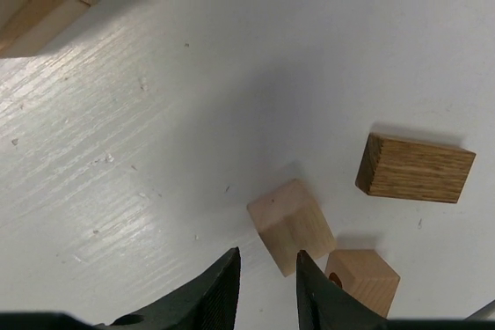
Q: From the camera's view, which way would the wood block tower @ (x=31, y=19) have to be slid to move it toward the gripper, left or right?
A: Right.
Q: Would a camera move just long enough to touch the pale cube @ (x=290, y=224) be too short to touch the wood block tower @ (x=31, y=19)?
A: No.
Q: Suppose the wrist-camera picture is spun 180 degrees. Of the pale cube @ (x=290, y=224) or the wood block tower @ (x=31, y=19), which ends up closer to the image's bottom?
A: The wood block tower.
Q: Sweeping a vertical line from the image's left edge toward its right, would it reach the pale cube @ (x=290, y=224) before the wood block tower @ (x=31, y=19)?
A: No.
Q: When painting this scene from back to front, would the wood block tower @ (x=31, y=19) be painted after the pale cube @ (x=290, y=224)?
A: Yes.
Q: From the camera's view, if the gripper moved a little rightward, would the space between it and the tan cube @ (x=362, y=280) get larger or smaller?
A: Smaller.
